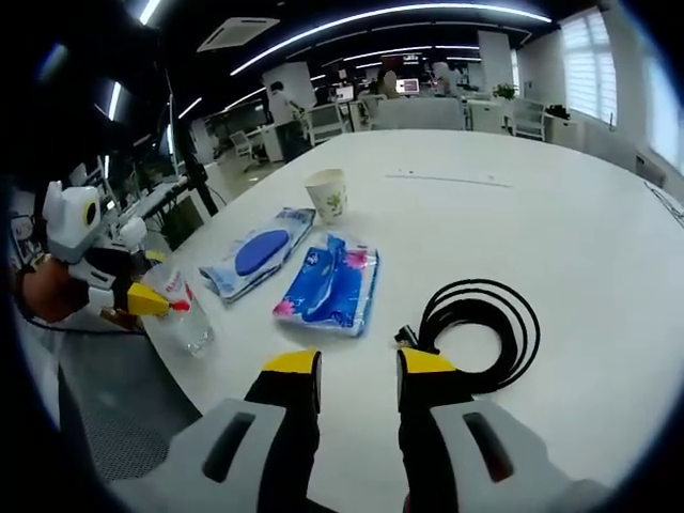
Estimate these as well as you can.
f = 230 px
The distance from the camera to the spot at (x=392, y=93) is 222.9 cm.
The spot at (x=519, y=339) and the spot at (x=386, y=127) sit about 117.9 cm from each other.
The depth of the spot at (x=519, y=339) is 16.7 cm.
